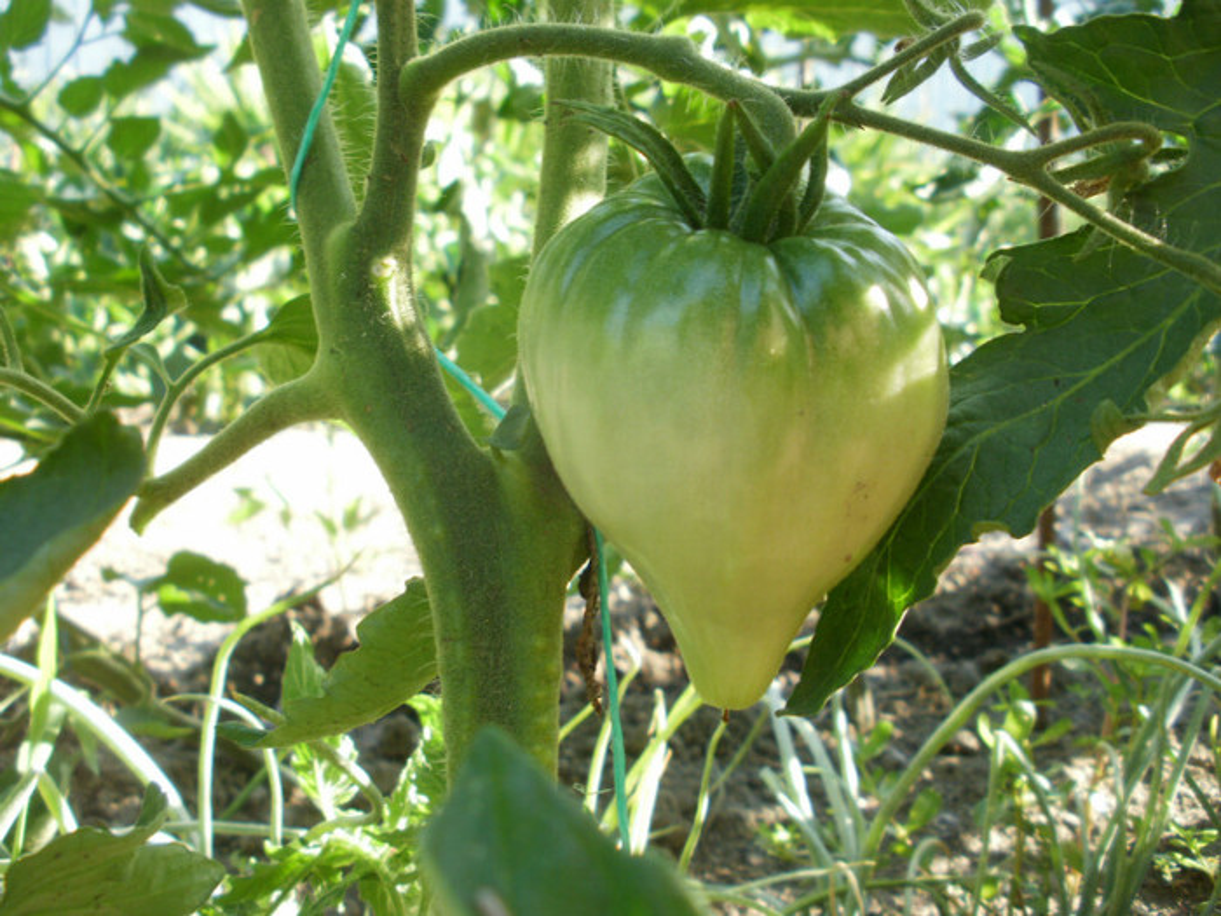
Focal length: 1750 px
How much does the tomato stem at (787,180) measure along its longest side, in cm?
Maybe 3.2 cm.

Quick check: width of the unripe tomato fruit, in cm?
About 7.7 cm.

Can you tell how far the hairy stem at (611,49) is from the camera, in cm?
Roughly 35.0 cm from the viewpoint.

